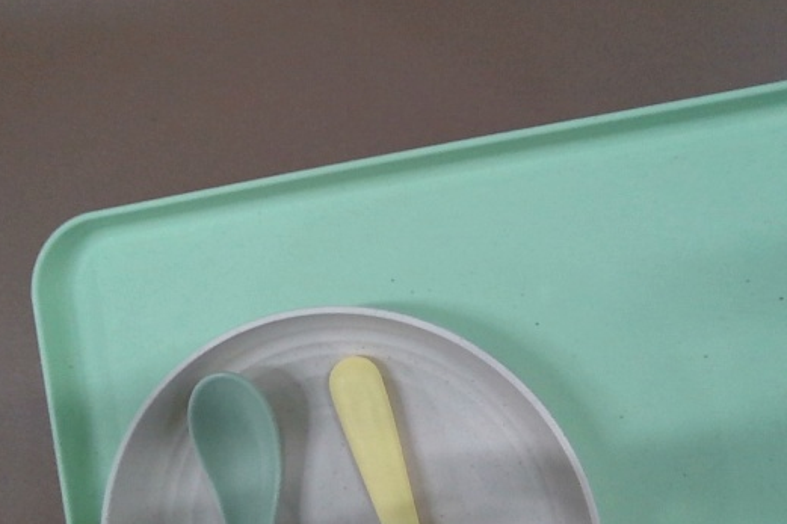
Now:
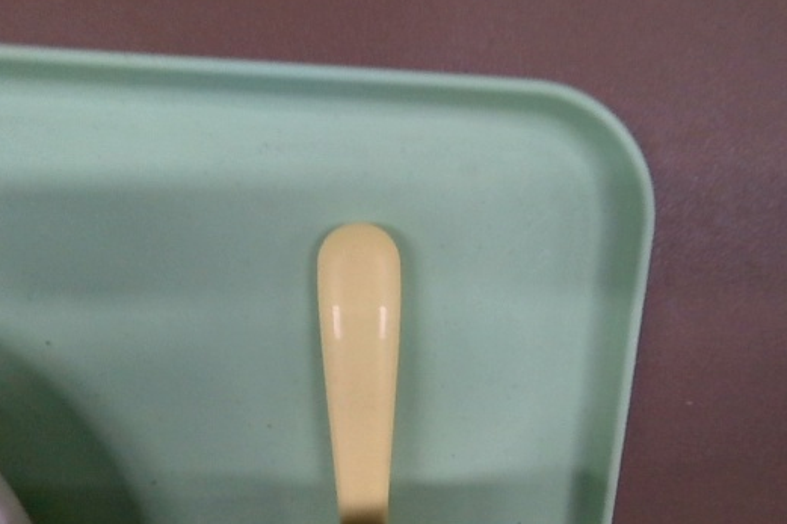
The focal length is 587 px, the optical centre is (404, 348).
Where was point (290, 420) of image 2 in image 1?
[723, 345]
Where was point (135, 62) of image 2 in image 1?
[590, 123]
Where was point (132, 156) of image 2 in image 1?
[587, 183]
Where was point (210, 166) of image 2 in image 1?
[641, 178]
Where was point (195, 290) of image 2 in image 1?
[640, 263]
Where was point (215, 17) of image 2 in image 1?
[627, 87]
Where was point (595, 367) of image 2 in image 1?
out of view
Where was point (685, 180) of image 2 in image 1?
out of view
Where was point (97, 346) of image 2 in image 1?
[575, 315]
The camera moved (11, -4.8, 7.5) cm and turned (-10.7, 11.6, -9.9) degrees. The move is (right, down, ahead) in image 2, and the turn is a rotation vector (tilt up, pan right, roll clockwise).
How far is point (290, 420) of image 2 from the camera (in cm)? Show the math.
Match in image 1: (723, 345)
Lens distortion: small
Corrected for the turn = (723, 345) rotated by (10.7, -11.6, 9.9) degrees = (590, 281)
Parallax in x = 590 − 290 = 300 px
Pixels from centre = 590 − 404 = 186 px
Depth = (focal length × move right − pixels from centre × move ahead) ÷ parallax = (587 × 11 − 186 × 7.5) ÷ 300 = (6457 − 1395) ÷ 300 = 5062 ÷ 300 = 16.9 cm
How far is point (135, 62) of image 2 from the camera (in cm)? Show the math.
Match in image 1: (590, 123)
Lens distortion: small
Corrected for the turn = (590, 123) rotated by (10.7, -11.6, 9.9) degrees = (522, 30)
Parallax in x = 522 − 135 = 387 px
Pixels from centre = 522 − 404 = 118 px
Depth = (focal length × move right − pixels from centre × move ahead) ÷ parallax = (587 × 11 − 118 × 7.5) ÷ 387 = (6457 − 885) ÷ 387 = 5572 ÷ 387 = 14.4 cm
